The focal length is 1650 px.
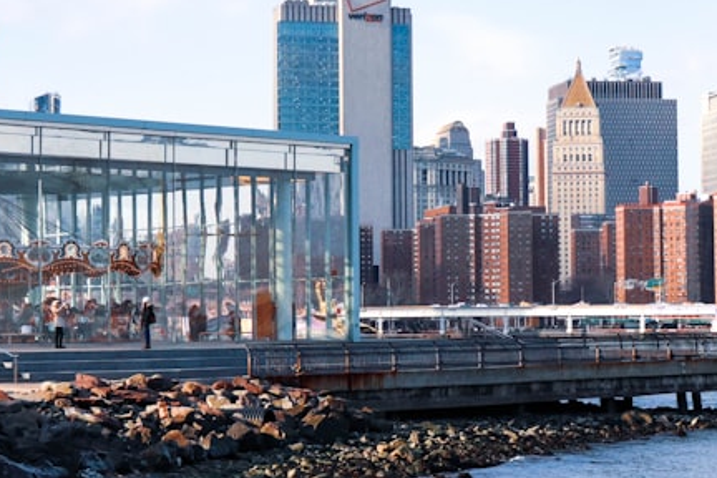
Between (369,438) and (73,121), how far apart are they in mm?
16682

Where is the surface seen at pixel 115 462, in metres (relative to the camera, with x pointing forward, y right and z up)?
(34.81, -5.10, -4.68)

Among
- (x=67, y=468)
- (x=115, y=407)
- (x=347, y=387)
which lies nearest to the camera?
(x=67, y=468)

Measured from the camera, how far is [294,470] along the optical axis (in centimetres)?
3616

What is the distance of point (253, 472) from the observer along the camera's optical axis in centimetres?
3577

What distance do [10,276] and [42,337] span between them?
2.47 meters

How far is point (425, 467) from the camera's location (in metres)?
39.8

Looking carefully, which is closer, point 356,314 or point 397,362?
point 397,362

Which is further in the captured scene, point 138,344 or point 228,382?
point 138,344

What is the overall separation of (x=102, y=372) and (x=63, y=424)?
30.3 ft

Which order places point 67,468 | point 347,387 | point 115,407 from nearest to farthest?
point 67,468
point 115,407
point 347,387

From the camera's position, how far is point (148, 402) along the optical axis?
41303 millimetres

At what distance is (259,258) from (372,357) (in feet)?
30.5

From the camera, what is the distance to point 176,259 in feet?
184

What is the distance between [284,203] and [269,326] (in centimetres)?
438

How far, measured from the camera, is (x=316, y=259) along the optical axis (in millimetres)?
58508

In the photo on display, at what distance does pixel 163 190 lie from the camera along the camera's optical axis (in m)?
56.2

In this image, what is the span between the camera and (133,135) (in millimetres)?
54849

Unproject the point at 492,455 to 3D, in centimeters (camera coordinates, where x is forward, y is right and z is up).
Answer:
(4407, 357, -578)

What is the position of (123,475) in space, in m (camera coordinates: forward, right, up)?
(34.34, -4.86, -4.89)

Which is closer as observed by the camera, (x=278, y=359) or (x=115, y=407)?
(x=115, y=407)

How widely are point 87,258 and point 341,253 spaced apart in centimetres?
948

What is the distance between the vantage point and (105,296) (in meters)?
55.4
